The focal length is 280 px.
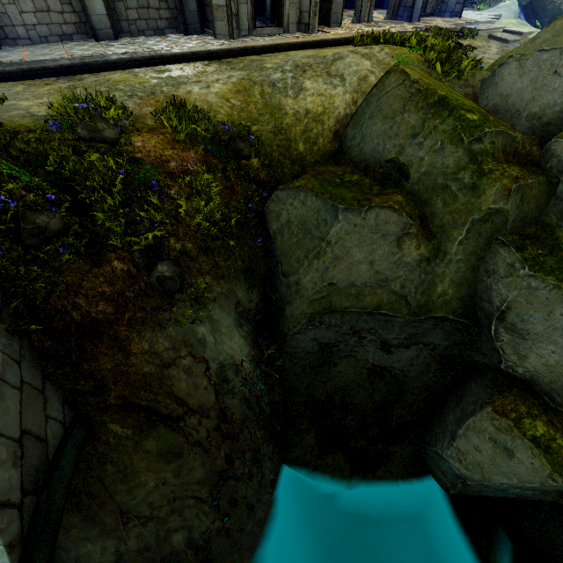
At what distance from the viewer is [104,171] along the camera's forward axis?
202 inches

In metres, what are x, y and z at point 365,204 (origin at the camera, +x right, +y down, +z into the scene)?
(1.64, -1.51, 5.51)

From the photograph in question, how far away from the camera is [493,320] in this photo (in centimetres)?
529

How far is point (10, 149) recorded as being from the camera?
186 inches

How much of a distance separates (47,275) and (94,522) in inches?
189

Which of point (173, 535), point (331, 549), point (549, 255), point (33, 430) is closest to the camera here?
point (33, 430)

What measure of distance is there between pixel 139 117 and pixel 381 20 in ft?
49.9

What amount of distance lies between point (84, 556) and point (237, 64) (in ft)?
41.4

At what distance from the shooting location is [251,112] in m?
7.38

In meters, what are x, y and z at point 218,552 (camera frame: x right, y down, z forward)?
(-1.49, 6.40, 6.66)

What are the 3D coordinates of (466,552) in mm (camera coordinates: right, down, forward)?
(4874, 7144, 7410)

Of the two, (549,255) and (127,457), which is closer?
(549,255)

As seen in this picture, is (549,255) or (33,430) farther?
(549,255)

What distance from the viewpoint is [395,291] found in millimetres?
6203

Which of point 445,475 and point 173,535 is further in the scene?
point 445,475

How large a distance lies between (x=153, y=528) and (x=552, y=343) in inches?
337

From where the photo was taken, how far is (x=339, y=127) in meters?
7.66

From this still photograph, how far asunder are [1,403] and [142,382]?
2.44 m

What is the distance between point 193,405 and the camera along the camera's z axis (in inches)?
238

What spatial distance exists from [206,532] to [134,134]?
891cm

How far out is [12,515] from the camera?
8.68 feet

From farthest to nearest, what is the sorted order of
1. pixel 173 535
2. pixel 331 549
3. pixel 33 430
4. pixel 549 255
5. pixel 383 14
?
pixel 383 14, pixel 331 549, pixel 173 535, pixel 549 255, pixel 33 430

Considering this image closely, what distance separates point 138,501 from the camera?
5.64m
